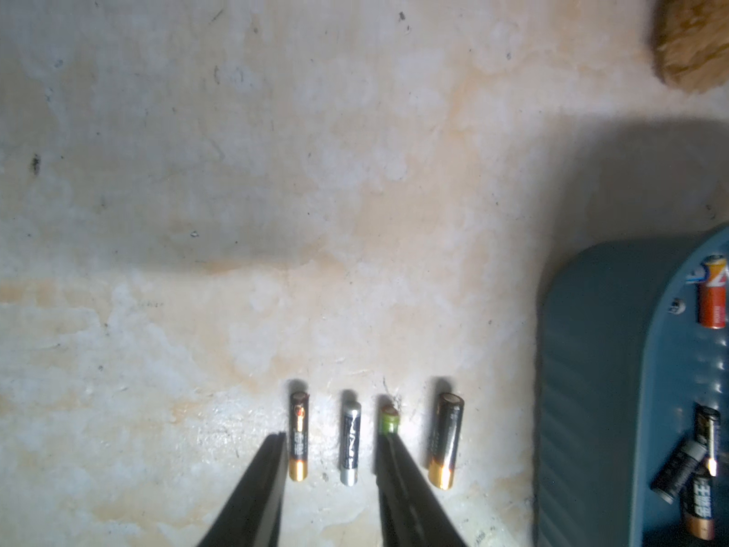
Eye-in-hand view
Shift the hand to face the dark battery at [686, 456]: how much over and up or down in cm?
=> Right 24 cm / down 11 cm.
How far in front of the end effector tip, along its axis, is the dark battery at [686, 456] in cm?
=> 7 cm.
